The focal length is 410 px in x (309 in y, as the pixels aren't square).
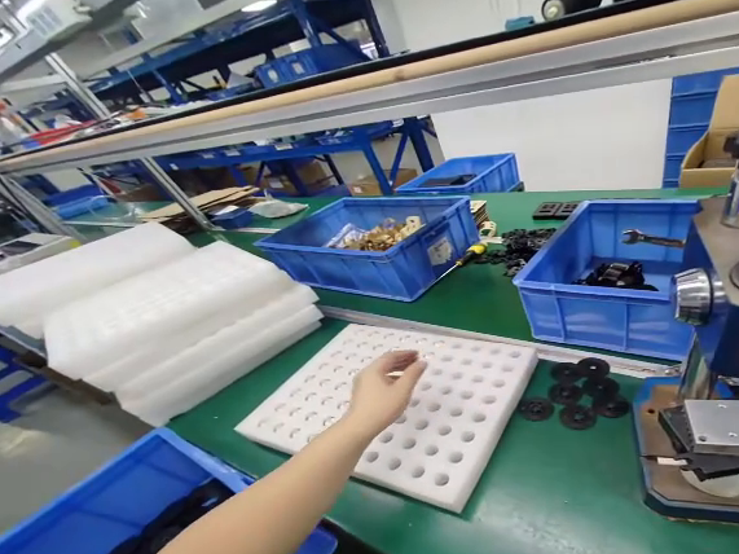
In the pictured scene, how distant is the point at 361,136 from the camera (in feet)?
7.154

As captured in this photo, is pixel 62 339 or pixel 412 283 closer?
pixel 62 339

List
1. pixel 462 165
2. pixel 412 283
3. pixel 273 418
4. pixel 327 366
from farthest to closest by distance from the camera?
pixel 462 165 → pixel 412 283 → pixel 327 366 → pixel 273 418

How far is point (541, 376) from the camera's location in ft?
1.645

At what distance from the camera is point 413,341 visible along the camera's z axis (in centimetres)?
62.8

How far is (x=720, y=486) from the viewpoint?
0.854 feet

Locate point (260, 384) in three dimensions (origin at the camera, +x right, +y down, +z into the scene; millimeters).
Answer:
(-181, 246, 732)

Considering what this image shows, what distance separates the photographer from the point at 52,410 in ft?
5.434

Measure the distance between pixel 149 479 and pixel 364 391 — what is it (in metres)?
0.360

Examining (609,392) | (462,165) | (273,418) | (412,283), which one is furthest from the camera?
(462,165)

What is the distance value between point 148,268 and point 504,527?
0.766 m

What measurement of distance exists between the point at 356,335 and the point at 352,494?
316 millimetres

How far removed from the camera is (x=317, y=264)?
0.907m

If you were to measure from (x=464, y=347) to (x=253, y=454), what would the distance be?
353mm

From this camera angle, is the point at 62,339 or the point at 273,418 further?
the point at 62,339

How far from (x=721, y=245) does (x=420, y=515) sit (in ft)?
1.459

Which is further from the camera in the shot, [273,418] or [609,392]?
[273,418]

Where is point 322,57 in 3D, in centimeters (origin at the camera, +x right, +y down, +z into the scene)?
(-15.9, -121.4, 201.5)

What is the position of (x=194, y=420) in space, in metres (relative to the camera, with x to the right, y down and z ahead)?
(-0.266, 0.300, 0.683)

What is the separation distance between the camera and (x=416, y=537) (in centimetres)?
37.9

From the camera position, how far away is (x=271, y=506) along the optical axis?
345 mm

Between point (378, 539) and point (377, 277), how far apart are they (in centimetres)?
54.8

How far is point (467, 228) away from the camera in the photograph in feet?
2.898
